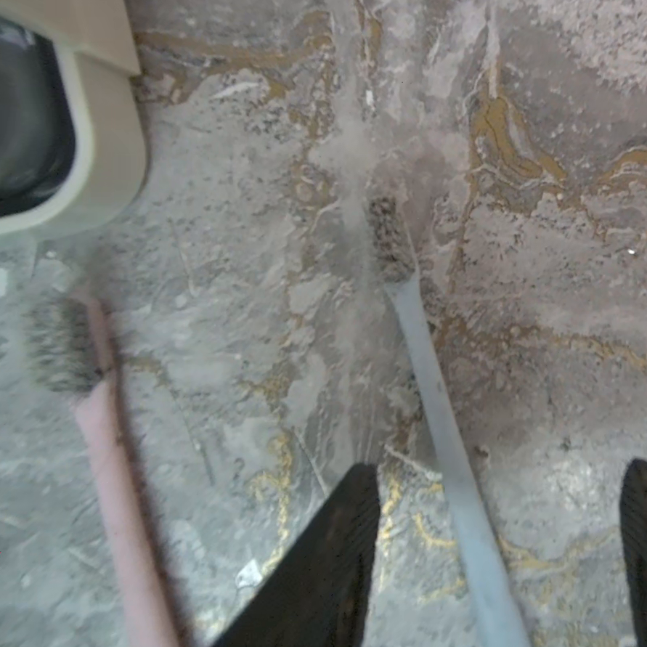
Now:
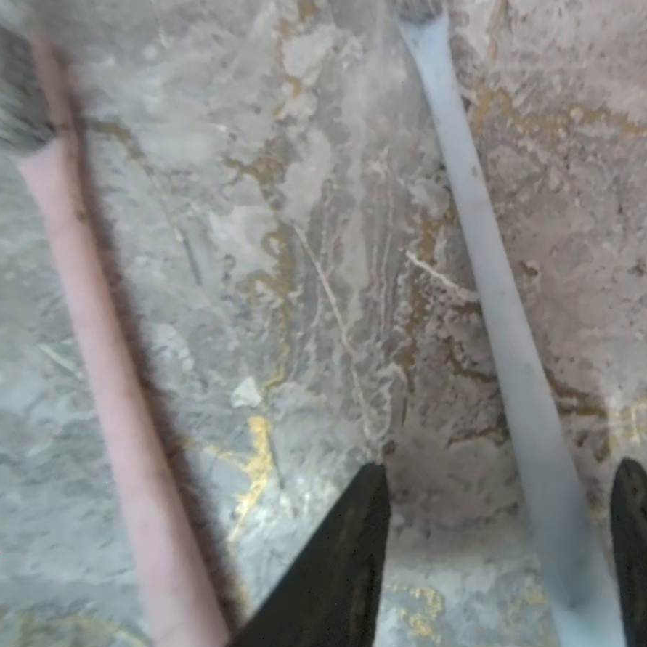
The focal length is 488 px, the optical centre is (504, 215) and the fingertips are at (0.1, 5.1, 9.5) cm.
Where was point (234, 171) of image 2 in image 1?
[246, 390]
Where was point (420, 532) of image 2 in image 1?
out of view
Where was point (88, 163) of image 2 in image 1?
[123, 391]
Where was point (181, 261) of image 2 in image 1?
[198, 466]
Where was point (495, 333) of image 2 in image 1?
[455, 507]
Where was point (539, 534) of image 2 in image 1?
out of view
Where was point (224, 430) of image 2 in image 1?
[229, 608]
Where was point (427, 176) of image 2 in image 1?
[401, 384]
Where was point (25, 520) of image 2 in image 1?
out of view
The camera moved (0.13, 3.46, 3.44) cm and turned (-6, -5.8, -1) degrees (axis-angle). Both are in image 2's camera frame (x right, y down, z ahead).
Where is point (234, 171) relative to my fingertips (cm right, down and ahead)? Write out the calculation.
Match in image 1: (246, 390)
Lens distortion: small, but non-square pixels can throw off triangulation
Depth by eye ≈ 9.6 cm
Right of the camera = (x − centre x) × depth ÷ focal length = (234 − 504) × 9.6 ÷ 488 = -5.3 cm
Down from the camera = (y − centre y) × depth ÷ focal length = (171 − 215) × 9.6 ÷ 488 = -0.9 cm
From the fingertips = (right, down, depth) − fingertips = (-5.3, -0.9, 9.6) − (0.1, 5.1, 9.5) = (-5.4, -6.0, 0.1) cm
Between the fingers? no
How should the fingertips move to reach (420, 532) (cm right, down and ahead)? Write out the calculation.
Match in image 1: out of view, so can't triangulate
Depth by eye ≈ 10.3 cm
Right of the camera ≈ -1.8 cm
Down from the camera ≈ 6.3 cm
From the fingertips = (right, down, depth) − fingertips = (-1.8, 6.3, 10.3) − (0.1, 5.1, 9.5) = (-1.9, 1.2, 0.8) cm
Between the fingers? maybe
